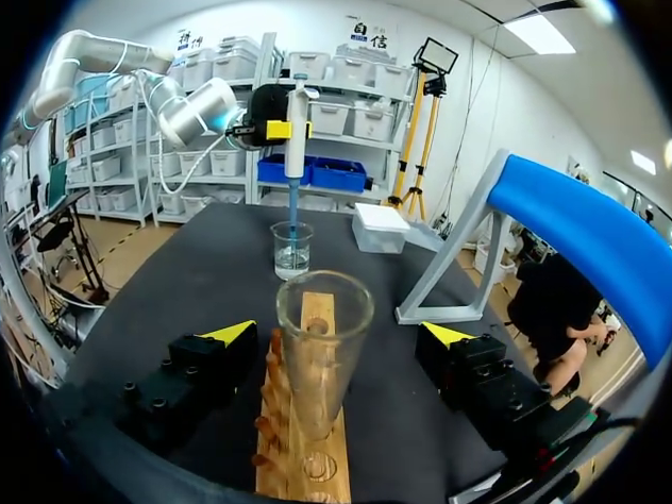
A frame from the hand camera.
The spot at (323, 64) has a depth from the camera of one hundred twenty-one centimetres.
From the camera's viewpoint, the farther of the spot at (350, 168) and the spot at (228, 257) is the spot at (350, 168).
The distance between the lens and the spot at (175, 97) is thirty-one centimetres.
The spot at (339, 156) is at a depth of two hundred nine centimetres.
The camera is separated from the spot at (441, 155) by two hundred six centimetres.
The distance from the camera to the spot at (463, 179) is two hundred twenty centimetres.
